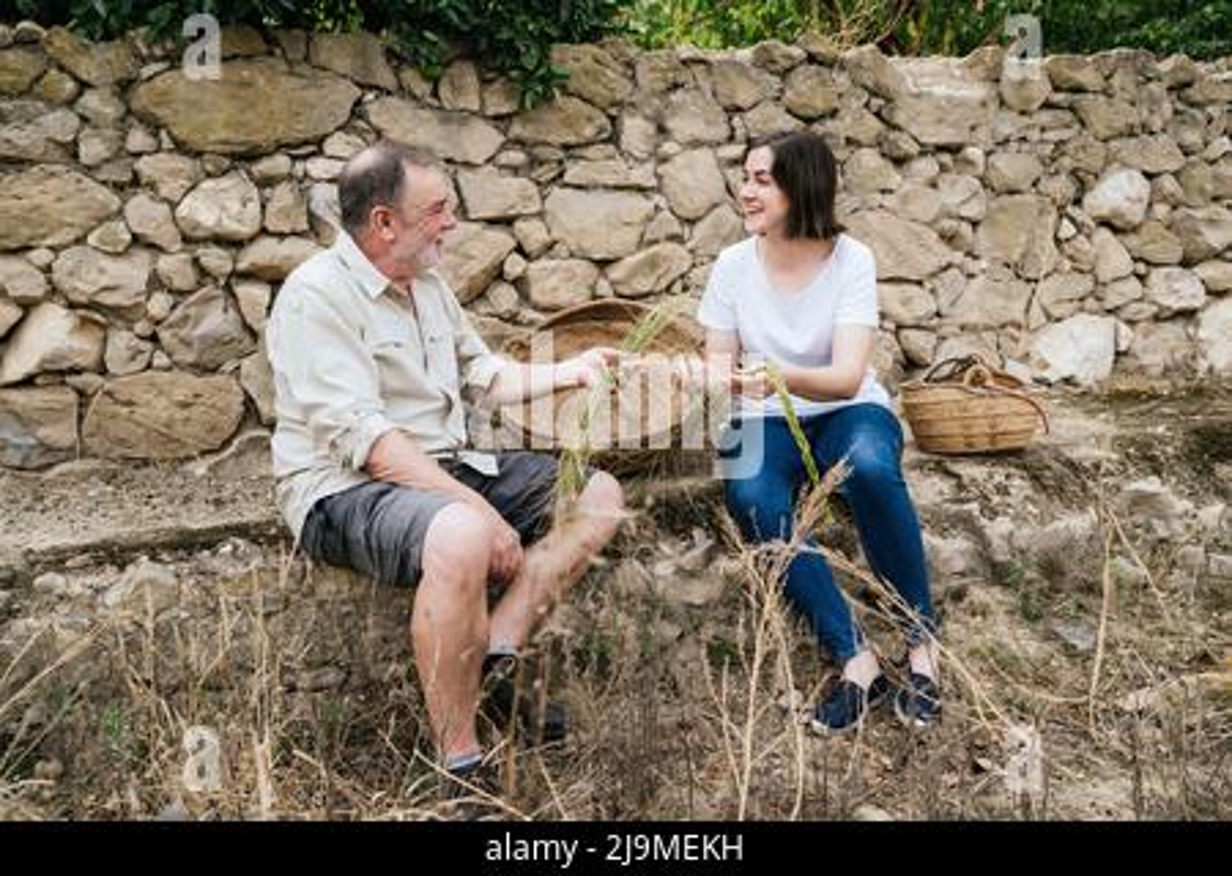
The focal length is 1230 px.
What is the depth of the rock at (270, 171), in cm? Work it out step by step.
Opposite edges: (251, 176), (292, 162)
True size: about 13.4 cm
Size in the image = sqrt((292 - 251)^2 + (176 - 162)^2) = 43 px
Distance from the camera = focal length * true size / size in the image = 1230 * 13.4 / 43 = 383.3 cm
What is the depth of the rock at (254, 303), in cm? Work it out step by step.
Opposite edges: (257, 280), (257, 334)
True size: about 16.6 cm
Size in the image = 334 - 280 = 54 px
Distance from the camera = focal length * true size / size in the image = 1230 * 16.6 / 54 = 378.1 cm
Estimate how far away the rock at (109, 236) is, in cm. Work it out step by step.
Opposite edges: (86, 237), (133, 237)
True size: about 13.8 cm
Size in the image = 133 - 86 = 47 px
Distance from the camera = focal length * true size / size in the image = 1230 * 13.8 / 47 = 361.1 cm
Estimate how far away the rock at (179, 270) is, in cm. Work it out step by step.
Opposite edges: (154, 272), (199, 272)
True size: about 13.5 cm
Size in the image = 199 - 154 = 45 px
Distance from the camera = focal length * true size / size in the image = 1230 * 13.5 / 45 = 369.0 cm
